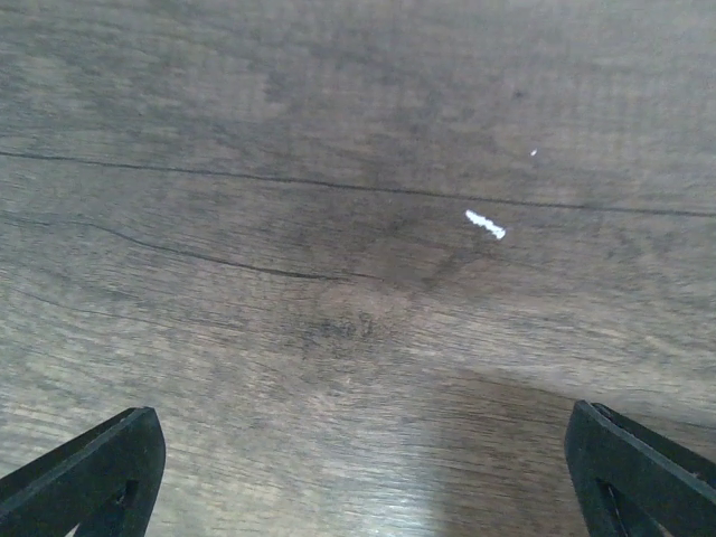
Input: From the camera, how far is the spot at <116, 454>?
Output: Approx. 7.8 cm
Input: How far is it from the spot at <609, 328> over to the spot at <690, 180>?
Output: Approx. 5.6 cm
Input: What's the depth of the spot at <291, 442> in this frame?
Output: Approx. 15.3 cm
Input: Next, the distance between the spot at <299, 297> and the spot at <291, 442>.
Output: Approx. 5.1 cm
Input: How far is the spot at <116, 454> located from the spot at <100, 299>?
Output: Approx. 9.8 cm
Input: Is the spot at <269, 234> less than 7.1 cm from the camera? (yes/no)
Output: No
